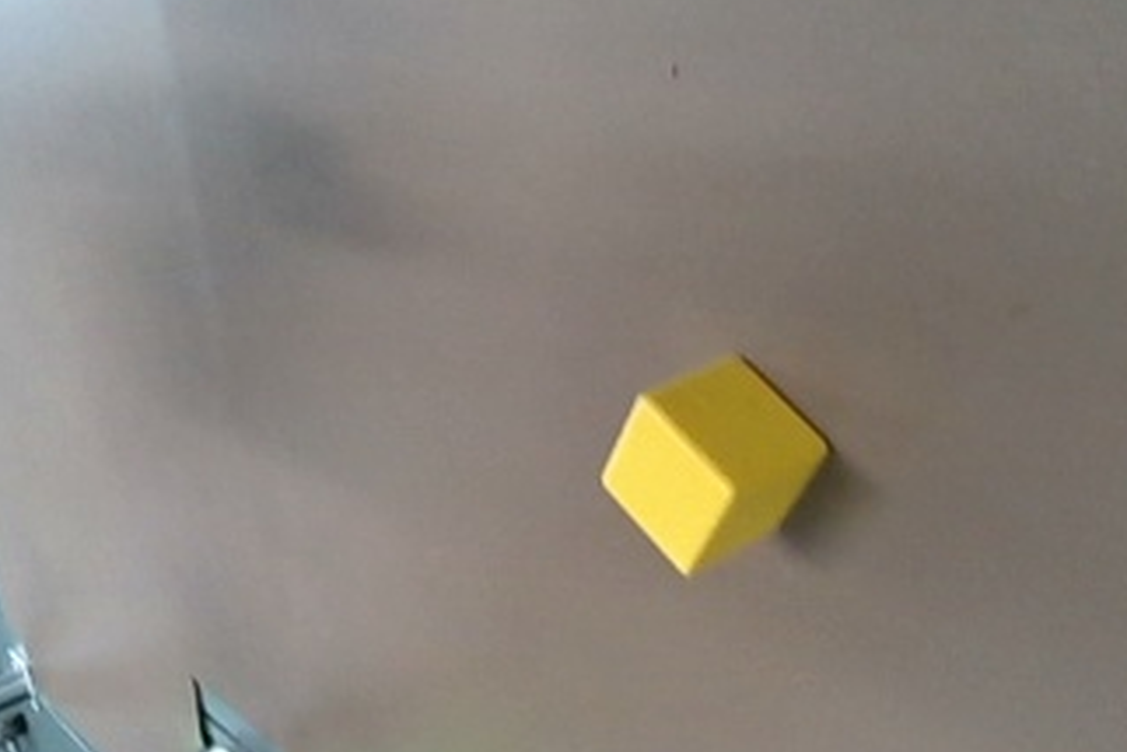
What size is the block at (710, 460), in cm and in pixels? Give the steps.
Actual size ~ 6.5 cm
Edges: (642, 529), (778, 393)
Apparent size = sqrt((778 - 642)**2 + (529 - 393)**2) = 192 px
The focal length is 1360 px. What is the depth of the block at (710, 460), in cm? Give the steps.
Depth = focal length * actual size / apparent size = 1360 * 6.5 / 192 = 46.0 cm
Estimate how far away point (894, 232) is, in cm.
40.9
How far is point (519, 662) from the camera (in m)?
0.673
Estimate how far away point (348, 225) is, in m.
0.663
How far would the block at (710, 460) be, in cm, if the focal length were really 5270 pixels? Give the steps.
Depth = focal length * actual size / apparent size = 5270 * 6.5 / 192 = 178.4 cm
